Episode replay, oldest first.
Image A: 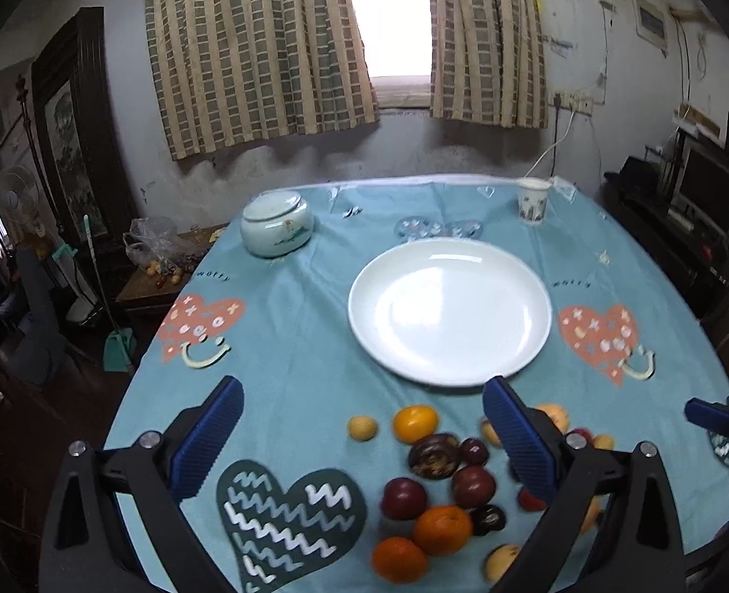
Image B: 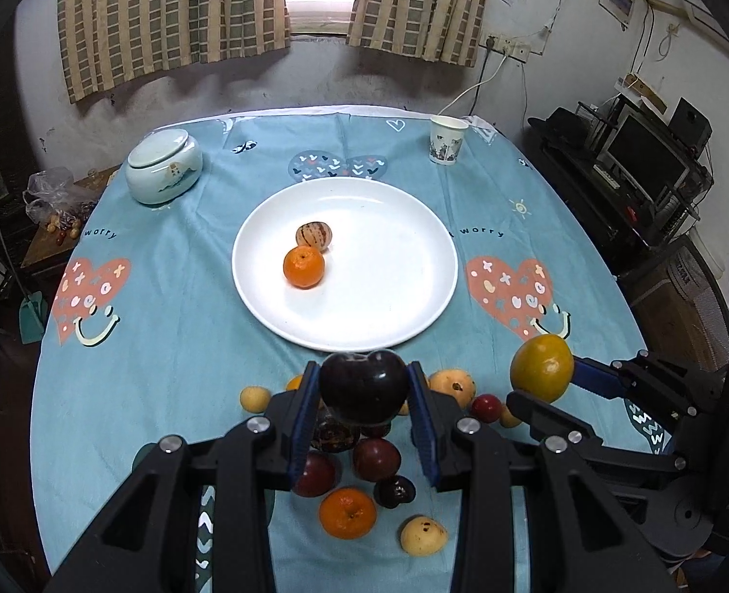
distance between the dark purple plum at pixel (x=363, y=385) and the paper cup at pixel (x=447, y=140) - 0.501 meters.
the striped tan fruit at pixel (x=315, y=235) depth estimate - 0.321 meters.
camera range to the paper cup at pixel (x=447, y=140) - 0.469 meters.
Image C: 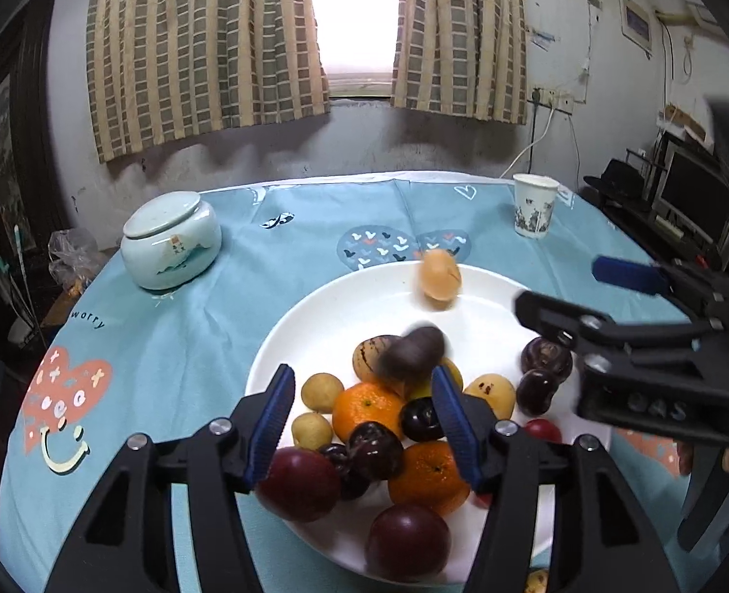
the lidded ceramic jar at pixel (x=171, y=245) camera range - 0.267 meters.
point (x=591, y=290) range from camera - 0.287 meters.
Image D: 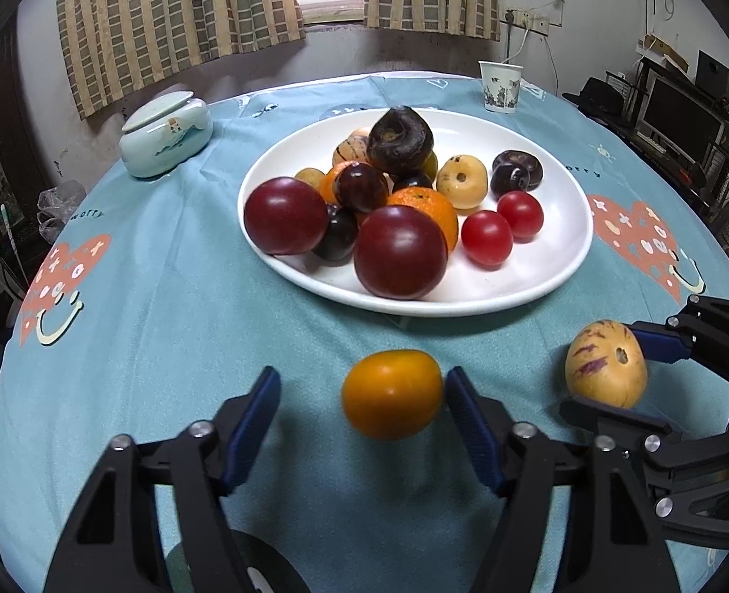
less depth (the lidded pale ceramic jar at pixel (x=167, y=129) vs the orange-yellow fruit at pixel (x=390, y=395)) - The orange-yellow fruit.
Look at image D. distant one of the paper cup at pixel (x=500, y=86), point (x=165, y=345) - The paper cup at pixel (x=500, y=86).
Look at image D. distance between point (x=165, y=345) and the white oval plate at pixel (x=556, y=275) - 0.215 meters.
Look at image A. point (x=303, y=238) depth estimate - 0.512 meters.
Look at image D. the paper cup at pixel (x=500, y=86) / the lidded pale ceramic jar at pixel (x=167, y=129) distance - 0.459 meters.
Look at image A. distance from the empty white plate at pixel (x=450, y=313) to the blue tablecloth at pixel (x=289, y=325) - 0.209 meters.
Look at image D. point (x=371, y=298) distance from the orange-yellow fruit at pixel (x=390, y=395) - 0.042 meters.
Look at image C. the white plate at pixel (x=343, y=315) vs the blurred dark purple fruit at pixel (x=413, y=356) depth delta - 0.091 meters.
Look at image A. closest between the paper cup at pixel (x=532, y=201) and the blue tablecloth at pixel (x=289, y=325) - The blue tablecloth.
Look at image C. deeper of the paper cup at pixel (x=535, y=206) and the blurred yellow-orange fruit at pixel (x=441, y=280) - The paper cup.
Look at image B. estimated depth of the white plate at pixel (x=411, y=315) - 0.315 meters.
